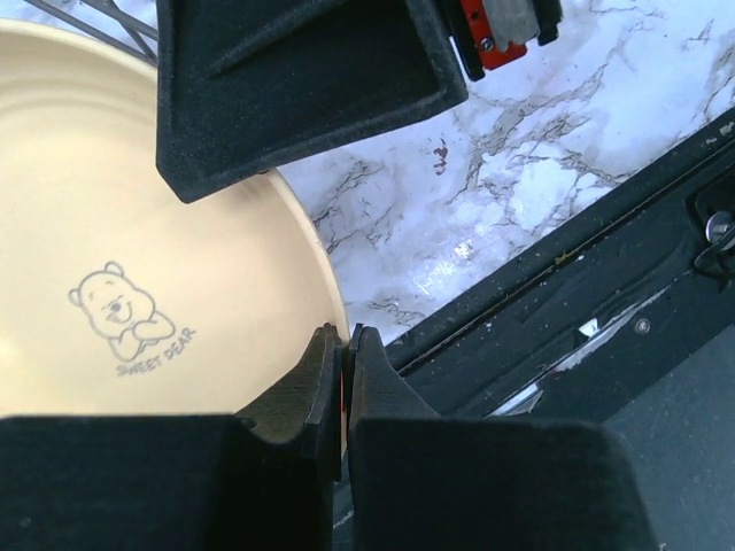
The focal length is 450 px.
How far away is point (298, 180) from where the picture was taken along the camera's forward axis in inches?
11.89

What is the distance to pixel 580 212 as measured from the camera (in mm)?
338

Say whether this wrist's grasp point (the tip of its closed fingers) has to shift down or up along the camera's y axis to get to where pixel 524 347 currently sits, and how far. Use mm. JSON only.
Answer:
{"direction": "down", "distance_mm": 31}

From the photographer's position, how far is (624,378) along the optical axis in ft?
1.152

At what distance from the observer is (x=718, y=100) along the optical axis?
348 millimetres

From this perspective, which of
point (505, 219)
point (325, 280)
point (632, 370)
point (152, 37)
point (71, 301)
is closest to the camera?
point (325, 280)

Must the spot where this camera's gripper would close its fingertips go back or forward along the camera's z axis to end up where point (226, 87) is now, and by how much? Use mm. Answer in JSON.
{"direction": "back", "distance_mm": 51}

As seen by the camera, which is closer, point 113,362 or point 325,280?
point 325,280

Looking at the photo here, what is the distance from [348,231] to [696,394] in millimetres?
312

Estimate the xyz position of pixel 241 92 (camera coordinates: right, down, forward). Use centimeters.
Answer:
(-2.8, -4.1, 9.8)

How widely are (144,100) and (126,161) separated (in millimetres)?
25

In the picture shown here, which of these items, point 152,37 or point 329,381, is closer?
point 329,381

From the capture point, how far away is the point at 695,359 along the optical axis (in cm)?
36.0

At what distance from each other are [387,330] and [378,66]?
0.809ft

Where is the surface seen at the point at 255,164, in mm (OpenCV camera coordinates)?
(-28, -28, 109)

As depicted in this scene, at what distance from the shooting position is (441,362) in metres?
0.330

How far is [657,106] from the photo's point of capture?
0.340 m

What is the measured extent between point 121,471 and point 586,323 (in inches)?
14.34

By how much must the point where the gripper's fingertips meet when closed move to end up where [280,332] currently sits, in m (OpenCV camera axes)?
(-0.027, 0.000, 0.019)

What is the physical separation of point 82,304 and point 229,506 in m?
0.176

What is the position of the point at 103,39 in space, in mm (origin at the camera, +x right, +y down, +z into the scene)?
(-166, -150, 276)

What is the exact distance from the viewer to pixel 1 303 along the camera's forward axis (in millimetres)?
172

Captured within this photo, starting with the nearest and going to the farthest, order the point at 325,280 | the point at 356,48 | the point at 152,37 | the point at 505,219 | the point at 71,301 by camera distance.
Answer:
the point at 356,48, the point at 325,280, the point at 71,301, the point at 152,37, the point at 505,219

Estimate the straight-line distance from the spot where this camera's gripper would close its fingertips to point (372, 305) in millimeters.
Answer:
169

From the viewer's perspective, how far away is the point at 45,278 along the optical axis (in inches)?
6.87

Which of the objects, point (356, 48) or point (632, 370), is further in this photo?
point (632, 370)

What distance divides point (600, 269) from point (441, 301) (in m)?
0.129
